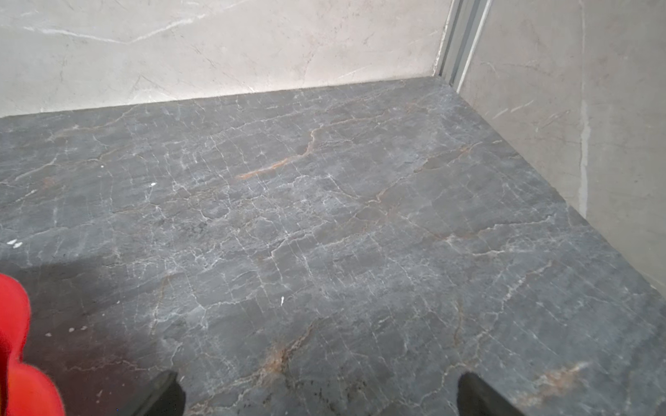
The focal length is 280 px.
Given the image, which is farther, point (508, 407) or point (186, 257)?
point (186, 257)

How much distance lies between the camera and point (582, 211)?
30.7 centimetres

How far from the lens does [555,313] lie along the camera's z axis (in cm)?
18.9

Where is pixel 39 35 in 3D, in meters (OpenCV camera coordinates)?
(-0.341, -0.187, 0.325)

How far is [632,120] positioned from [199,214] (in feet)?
1.284

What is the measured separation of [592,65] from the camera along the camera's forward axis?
28.4cm

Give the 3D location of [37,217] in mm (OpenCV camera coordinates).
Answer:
(-255, 8, 235)

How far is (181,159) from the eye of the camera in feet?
0.954

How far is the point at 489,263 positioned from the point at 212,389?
204 mm

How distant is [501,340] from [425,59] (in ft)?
1.319

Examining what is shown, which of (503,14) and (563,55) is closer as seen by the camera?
(563,55)

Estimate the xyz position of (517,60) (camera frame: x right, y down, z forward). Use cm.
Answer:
(22.1, -16.6, 35.4)

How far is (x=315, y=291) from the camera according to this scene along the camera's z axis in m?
0.197

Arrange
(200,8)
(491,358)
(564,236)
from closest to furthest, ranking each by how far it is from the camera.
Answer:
(491,358)
(564,236)
(200,8)

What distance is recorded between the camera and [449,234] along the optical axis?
0.232m

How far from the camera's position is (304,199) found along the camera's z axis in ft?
0.840

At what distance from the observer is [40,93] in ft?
1.153

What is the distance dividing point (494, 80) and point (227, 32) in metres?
0.354

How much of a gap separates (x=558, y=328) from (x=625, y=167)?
18.7 centimetres

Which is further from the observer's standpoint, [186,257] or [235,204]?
[235,204]

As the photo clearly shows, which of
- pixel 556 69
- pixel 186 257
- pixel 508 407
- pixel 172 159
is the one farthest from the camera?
pixel 556 69

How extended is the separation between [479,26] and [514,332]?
14.81 inches

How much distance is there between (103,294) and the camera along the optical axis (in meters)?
0.190
